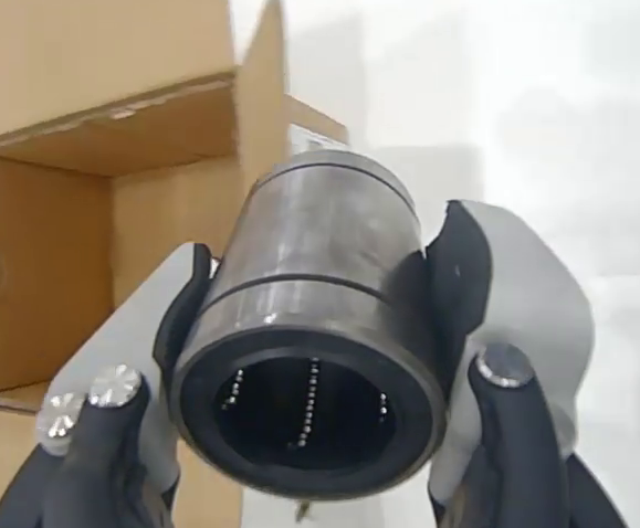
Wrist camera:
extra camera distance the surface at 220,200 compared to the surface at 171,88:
17.9 cm.
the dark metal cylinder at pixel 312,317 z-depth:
8.7 cm.
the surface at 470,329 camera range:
8.8 cm.
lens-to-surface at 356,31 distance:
46.9 cm.
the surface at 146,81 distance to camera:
35.4 cm.
